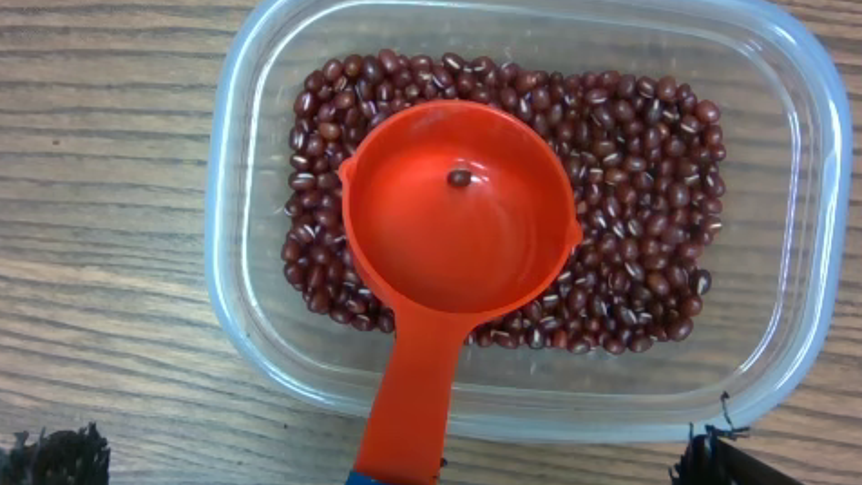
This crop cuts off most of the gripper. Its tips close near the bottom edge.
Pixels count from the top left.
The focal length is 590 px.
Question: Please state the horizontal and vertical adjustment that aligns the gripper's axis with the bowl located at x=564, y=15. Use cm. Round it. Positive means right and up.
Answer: +4, +6

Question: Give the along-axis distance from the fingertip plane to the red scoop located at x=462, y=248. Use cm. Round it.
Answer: 8

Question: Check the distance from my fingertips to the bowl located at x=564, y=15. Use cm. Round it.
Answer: 12

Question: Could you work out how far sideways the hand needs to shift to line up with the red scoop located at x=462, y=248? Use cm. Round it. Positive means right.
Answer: +2

